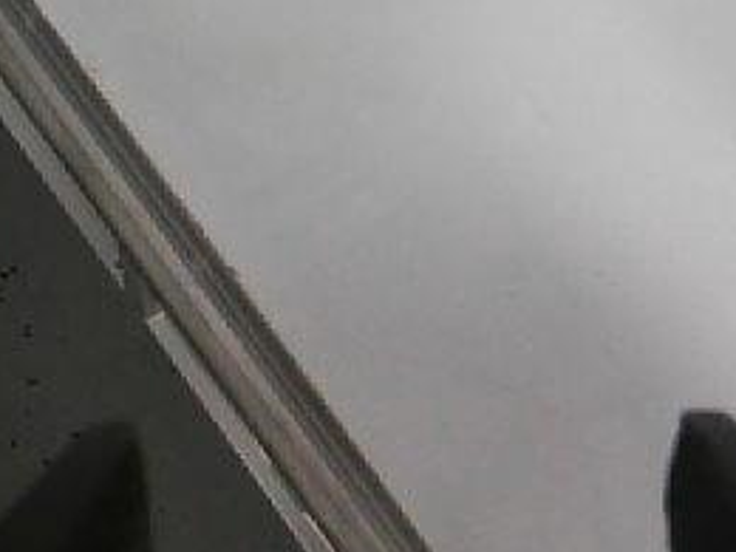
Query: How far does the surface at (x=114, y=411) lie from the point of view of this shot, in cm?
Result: 111.6
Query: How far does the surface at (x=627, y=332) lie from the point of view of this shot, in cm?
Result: 27.3
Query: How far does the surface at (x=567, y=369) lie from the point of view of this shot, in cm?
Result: 28.3
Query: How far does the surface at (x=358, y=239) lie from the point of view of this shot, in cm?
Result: 30.2
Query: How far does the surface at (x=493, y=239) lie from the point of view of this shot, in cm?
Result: 28.4
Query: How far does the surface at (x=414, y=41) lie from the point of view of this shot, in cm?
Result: 28.0
